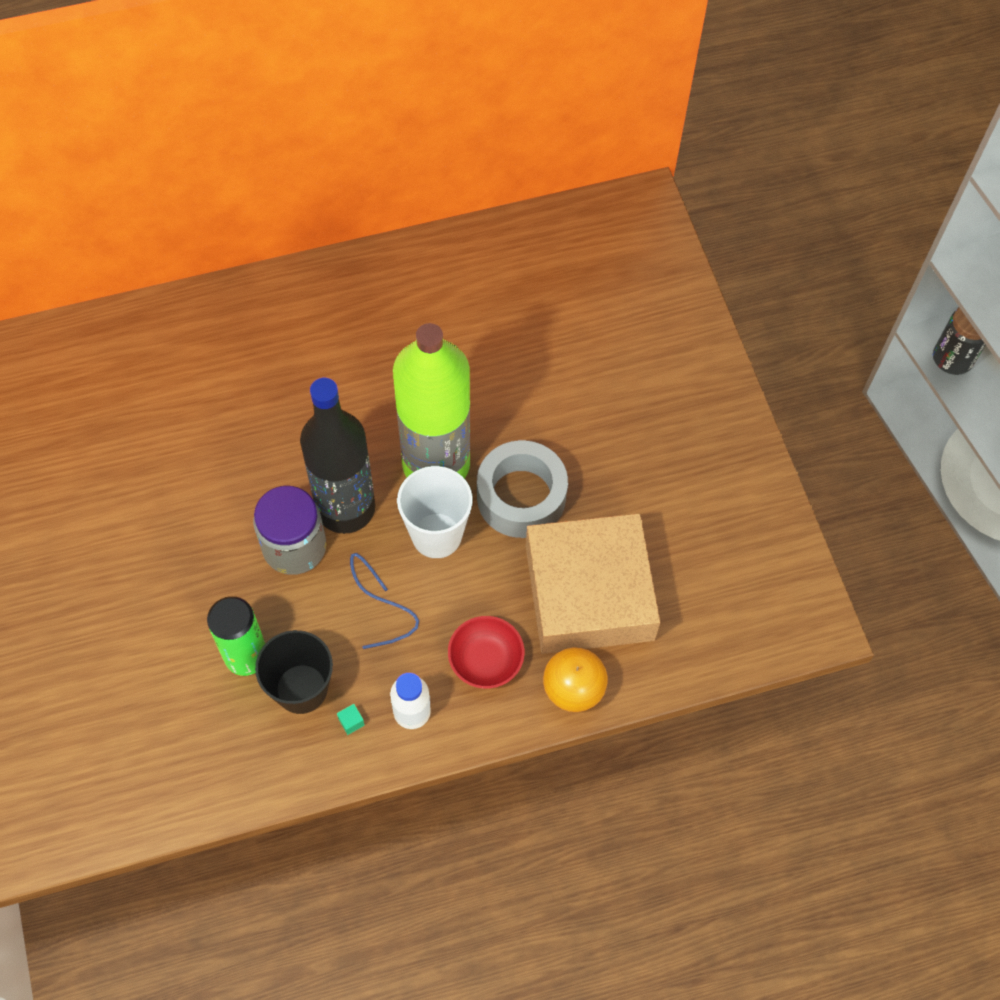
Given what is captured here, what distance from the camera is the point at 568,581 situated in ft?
5.846

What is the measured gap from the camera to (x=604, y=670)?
5.737 ft

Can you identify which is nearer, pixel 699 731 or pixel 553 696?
pixel 553 696

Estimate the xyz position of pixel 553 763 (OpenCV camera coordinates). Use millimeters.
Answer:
(87, 428, 2411)

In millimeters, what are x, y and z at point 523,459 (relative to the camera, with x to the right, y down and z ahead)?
(30, -51, 1887)

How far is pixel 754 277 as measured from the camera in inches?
111.03

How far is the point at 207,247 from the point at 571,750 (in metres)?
1.001

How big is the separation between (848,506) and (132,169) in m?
1.396

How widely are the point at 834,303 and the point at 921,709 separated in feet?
2.612

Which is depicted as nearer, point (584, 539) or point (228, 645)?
point (228, 645)

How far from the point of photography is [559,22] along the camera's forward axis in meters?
1.798

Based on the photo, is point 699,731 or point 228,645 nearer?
point 228,645

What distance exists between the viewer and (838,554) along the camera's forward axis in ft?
8.455

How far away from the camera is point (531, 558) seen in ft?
5.914

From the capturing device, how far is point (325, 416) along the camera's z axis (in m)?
1.643

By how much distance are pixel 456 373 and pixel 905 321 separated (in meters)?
1.098

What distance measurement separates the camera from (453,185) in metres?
2.024
